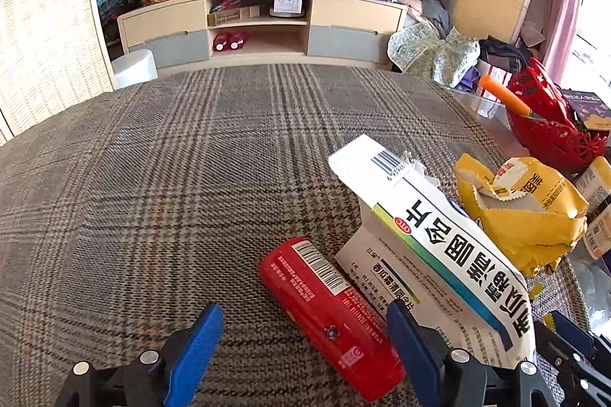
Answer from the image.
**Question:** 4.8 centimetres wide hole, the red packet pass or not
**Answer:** yes

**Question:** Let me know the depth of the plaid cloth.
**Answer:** about 18.4 centimetres

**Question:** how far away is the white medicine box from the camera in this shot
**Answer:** about 10.6 centimetres

